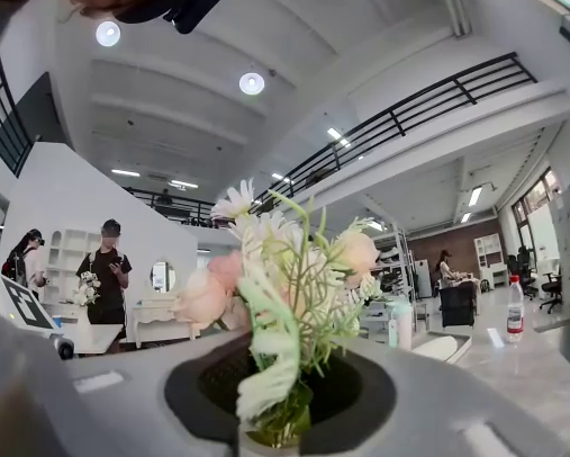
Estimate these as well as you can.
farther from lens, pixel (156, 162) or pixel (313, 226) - Pixel (156, 162)
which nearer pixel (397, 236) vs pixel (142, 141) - Pixel (397, 236)
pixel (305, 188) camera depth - 423 cm
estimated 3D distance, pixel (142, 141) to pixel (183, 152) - 170 cm
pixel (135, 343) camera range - 184 cm
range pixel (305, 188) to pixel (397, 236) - 256 cm
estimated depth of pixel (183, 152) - 598 cm
